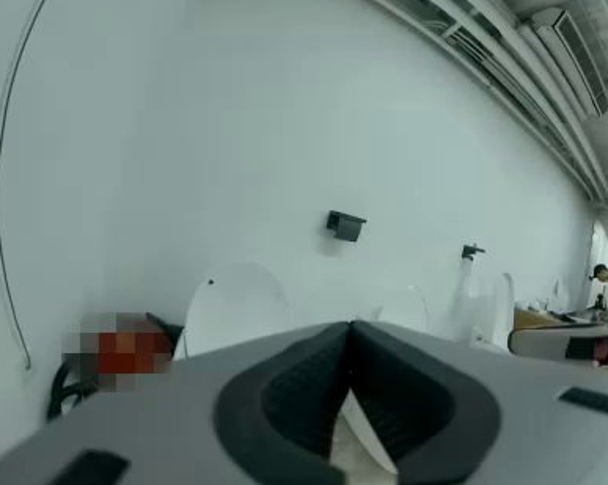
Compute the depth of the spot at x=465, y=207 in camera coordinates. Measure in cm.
148.8 centimetres.
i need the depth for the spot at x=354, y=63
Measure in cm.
112.4 centimetres.
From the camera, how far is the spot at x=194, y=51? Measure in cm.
93.3 centimetres.
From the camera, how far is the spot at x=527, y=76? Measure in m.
1.056 metres.
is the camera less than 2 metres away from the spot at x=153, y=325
Yes.
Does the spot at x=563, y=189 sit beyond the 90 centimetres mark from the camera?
Yes.
